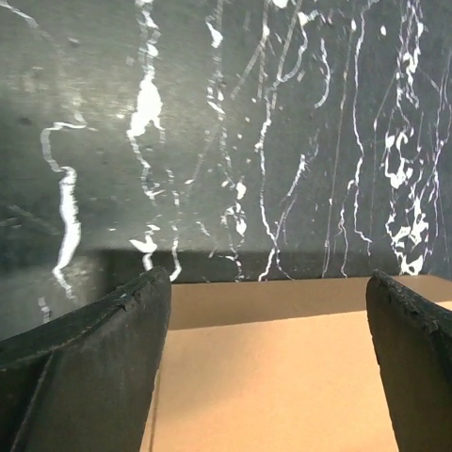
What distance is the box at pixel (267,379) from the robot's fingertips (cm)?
Approximately 7.5 cm.
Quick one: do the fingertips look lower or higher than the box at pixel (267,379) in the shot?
Higher.
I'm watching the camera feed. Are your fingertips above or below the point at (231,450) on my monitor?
Above.
